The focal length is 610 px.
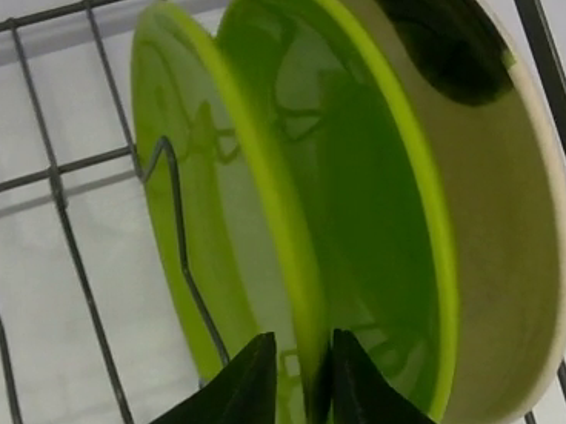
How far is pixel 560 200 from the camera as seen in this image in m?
0.125

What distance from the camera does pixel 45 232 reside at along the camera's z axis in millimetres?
264

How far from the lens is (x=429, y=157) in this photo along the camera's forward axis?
12.3 centimetres

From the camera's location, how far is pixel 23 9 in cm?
27.7

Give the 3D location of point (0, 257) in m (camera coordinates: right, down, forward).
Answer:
(-0.118, 0.019, 0.262)

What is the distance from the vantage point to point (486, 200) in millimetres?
133

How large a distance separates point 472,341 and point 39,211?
198mm

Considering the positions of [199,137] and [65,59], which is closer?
[199,137]

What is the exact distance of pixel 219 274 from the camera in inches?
8.31

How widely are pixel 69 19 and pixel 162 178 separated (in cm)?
10.0

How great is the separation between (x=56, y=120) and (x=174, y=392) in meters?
0.127

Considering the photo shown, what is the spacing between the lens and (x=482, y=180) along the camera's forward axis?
0.134m

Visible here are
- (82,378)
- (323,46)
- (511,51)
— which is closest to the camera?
(511,51)

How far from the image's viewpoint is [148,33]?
0.189 metres

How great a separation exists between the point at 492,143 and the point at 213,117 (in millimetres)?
80

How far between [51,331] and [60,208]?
52mm

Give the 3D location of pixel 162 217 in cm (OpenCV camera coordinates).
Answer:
(-4.6, 0.2, 23.8)

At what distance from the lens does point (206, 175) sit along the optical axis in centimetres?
19.6

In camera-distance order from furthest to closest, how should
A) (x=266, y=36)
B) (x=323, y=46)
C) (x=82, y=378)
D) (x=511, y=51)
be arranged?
(x=82, y=378), (x=266, y=36), (x=323, y=46), (x=511, y=51)

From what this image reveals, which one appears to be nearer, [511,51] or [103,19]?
[511,51]

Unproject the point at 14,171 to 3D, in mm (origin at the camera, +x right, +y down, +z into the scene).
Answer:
(-113, -17, 267)

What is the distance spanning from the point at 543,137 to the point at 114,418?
8.14 inches
